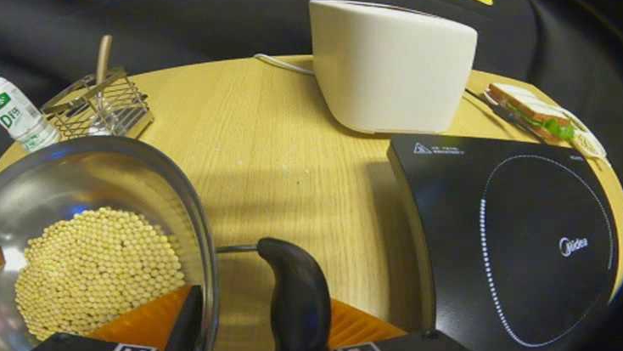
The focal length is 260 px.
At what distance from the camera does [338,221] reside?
0.213m

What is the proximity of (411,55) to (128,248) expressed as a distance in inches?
11.98

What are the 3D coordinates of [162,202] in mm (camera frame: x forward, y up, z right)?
(161, -21, -106)

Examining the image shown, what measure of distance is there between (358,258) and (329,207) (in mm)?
57

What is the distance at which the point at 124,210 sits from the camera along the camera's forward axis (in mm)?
172

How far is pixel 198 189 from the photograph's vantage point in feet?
0.768

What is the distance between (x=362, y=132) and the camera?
28.0cm

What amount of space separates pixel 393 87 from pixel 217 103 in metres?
0.252

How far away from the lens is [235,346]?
0.131m

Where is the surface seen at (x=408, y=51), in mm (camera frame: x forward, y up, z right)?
(181, 124, 95)

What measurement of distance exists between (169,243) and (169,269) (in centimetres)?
2.4

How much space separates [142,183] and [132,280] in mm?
88

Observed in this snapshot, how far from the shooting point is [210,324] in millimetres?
88

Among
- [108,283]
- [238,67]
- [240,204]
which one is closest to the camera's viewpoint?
[108,283]

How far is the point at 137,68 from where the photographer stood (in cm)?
51.0

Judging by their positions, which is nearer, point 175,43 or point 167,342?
point 167,342

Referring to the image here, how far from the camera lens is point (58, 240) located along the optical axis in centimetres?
13.9

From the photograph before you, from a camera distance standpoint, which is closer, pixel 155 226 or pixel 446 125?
pixel 155 226

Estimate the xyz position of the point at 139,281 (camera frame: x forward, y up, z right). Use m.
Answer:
(0.143, -0.089, -0.124)

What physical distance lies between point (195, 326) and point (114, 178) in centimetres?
15.2

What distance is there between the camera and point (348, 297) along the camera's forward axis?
16.6 cm

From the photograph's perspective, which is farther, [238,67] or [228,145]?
[238,67]

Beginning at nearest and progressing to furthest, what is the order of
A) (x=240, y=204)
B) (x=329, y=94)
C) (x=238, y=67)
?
(x=240, y=204) → (x=329, y=94) → (x=238, y=67)
